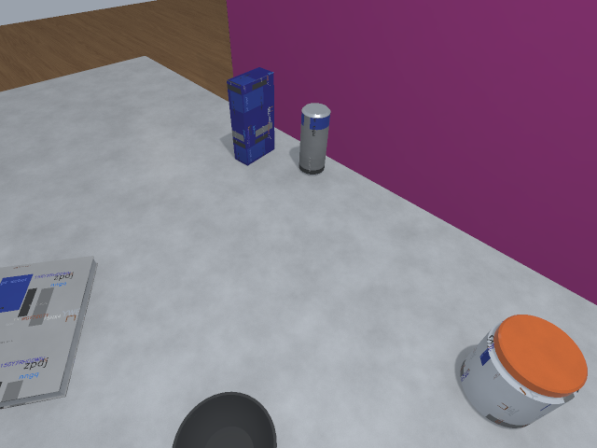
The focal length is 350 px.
Between the box @ (252, 114) and the spot at pixel (215, 119), the lens is nearest to the box @ (252, 114).
The actual distance between the can @ (313, 138) and the box @ (252, 114) is close to 12.8 centimeters.
Measured from the camera, the can @ (313, 138) is 64.9 centimeters away.
The spot at pixel (198, 383) and the jar @ (522, 371) differ in depth, and the closer of them is the jar @ (522, 371).
The actual distance between the spot at pixel (198, 383) and the spot at pixel (152, 235) is close to 26.7 centimeters.
In camera coordinates, the spot at pixel (152, 235) has a depth of 57.9 centimeters.
The camera's distance to the spot at pixel (156, 77) is greater than its distance to the spot at pixel (229, 435) by 64.9 centimeters.
